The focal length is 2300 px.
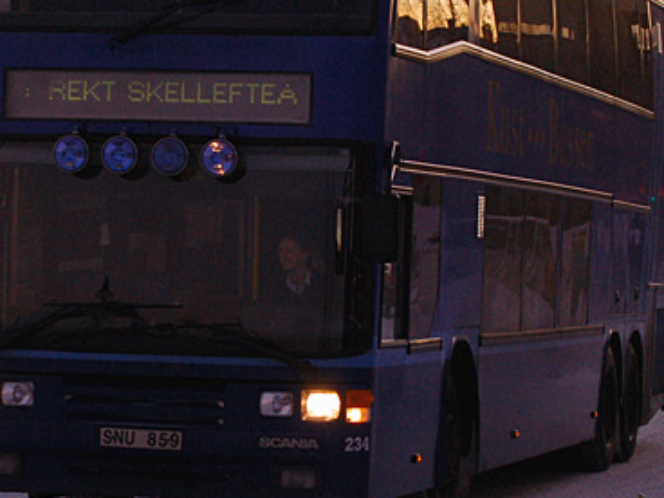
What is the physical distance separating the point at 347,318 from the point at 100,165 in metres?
1.59

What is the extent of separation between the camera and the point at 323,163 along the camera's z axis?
1242cm

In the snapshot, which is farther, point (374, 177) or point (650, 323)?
point (650, 323)

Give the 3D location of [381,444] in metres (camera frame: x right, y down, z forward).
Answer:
(0.27, 1.07, 12.64)

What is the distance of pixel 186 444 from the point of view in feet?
40.6

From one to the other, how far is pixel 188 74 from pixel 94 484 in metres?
2.29

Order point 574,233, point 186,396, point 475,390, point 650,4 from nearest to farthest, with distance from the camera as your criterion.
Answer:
1. point 186,396
2. point 475,390
3. point 574,233
4. point 650,4

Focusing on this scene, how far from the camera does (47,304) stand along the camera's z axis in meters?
12.5

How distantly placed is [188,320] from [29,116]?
1441 millimetres

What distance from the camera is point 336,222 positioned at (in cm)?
1240

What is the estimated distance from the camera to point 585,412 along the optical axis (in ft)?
61.0

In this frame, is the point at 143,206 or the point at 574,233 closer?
the point at 143,206

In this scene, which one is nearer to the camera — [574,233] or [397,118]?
[397,118]

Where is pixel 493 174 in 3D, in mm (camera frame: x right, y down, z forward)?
(1050, -488, 15082)

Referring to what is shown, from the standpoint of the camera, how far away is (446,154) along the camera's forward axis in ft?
45.6

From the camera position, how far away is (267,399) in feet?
40.5

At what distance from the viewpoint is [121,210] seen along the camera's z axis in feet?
41.0

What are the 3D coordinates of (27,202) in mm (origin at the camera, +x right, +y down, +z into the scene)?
(-1665, -252, 12549)

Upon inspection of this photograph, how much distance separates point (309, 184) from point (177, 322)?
3.36ft

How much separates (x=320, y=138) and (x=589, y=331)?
21.8ft

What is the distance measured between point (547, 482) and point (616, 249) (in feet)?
7.14

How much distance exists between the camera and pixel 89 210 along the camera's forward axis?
492 inches

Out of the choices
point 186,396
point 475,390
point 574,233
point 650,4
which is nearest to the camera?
point 186,396
